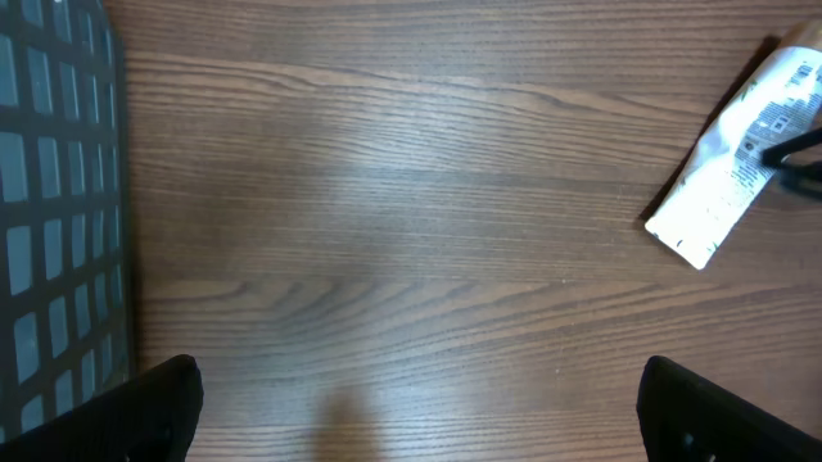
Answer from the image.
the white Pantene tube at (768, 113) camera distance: 13.6 inches
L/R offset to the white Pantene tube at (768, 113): Right: 11.7 inches
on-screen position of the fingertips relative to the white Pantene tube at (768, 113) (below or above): Below
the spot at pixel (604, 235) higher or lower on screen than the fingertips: Higher
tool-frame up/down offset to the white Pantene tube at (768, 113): Up: 0.4 inches
